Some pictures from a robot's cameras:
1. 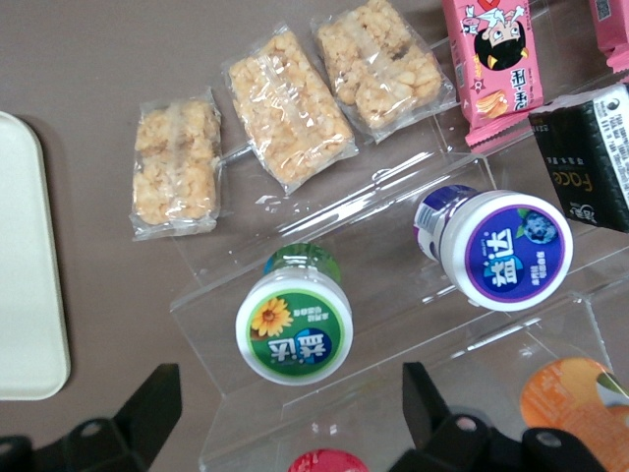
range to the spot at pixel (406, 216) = 33.6 centimetres
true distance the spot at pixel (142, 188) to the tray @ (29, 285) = 17.0 centimetres
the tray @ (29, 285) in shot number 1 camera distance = 34.9 centimetres
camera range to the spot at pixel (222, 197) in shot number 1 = 32.6 centimetres
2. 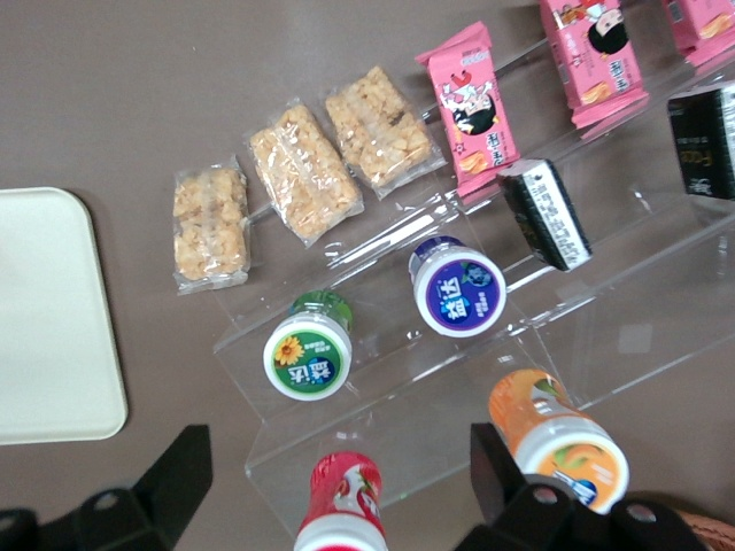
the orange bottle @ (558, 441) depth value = 22.4 centimetres
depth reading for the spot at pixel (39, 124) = 41.5 centimetres
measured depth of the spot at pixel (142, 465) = 48.9 centimetres
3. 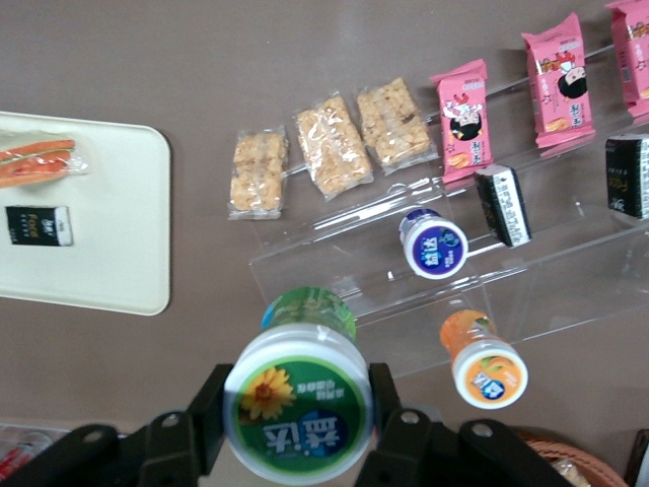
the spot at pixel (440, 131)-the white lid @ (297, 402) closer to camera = the white lid @ (297, 402)
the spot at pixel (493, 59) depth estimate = 46.4 centimetres
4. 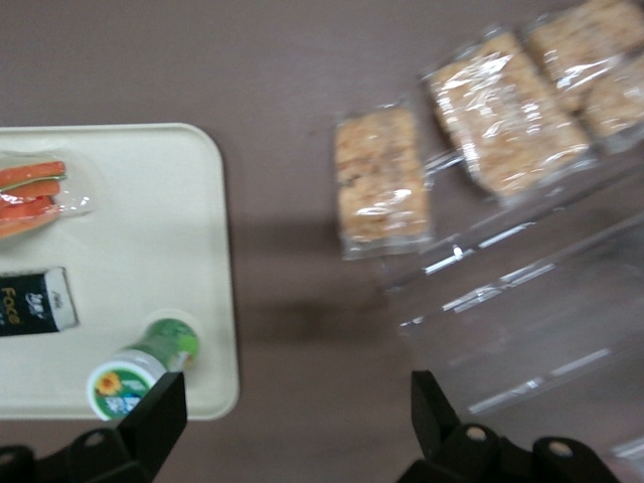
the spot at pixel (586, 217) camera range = 32.2 centimetres
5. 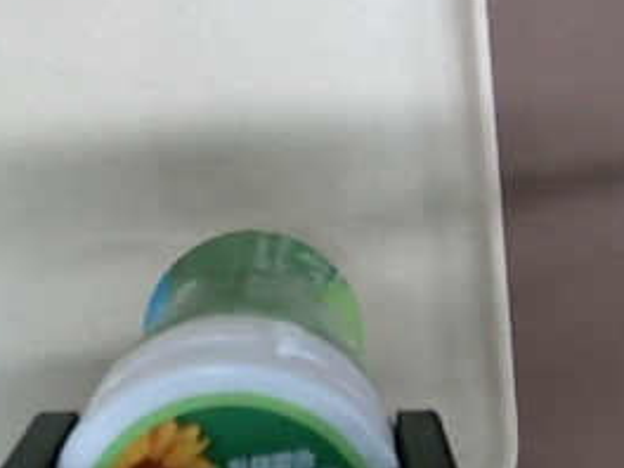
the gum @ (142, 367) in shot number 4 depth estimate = 27.6 centimetres
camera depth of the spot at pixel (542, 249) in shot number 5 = 24.5 centimetres
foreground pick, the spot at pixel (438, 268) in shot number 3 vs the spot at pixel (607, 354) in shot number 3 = the spot at pixel (438, 268) in shot number 3
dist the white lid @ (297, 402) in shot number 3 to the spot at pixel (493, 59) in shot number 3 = 47.7 centimetres
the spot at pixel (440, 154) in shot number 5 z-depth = 23.5 centimetres
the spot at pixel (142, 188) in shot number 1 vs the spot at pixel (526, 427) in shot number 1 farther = the spot at pixel (142, 188) in shot number 1
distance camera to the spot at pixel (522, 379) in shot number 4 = 35.4 centimetres
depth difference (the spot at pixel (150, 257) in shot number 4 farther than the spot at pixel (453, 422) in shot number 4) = 23.7 centimetres
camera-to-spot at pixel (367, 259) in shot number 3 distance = 53.2 centimetres
